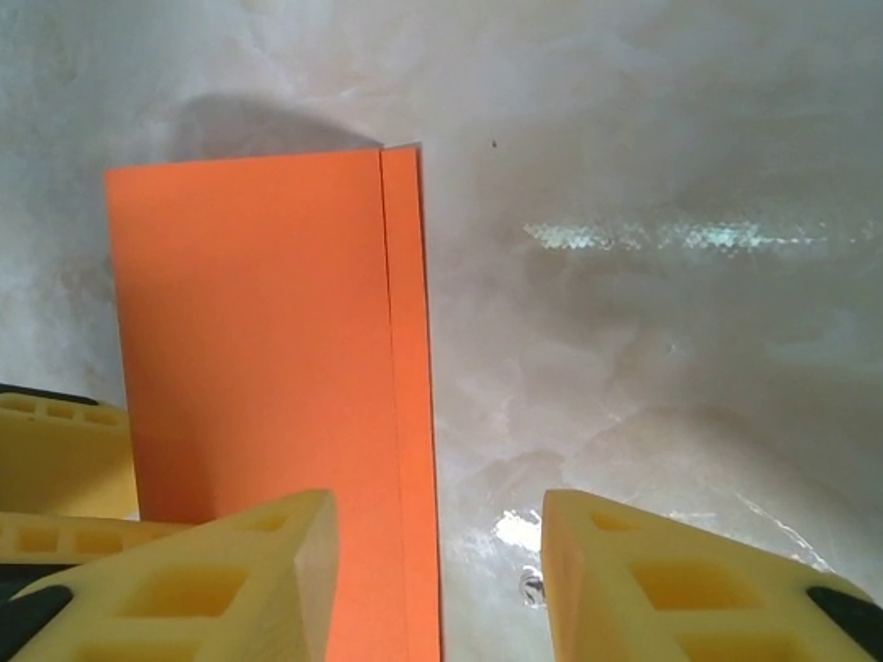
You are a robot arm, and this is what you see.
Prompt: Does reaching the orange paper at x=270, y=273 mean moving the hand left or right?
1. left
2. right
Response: 1. left

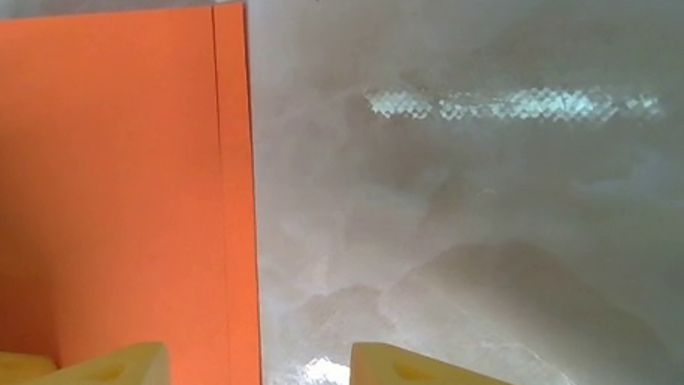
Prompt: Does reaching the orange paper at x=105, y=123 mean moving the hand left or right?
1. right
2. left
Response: 2. left

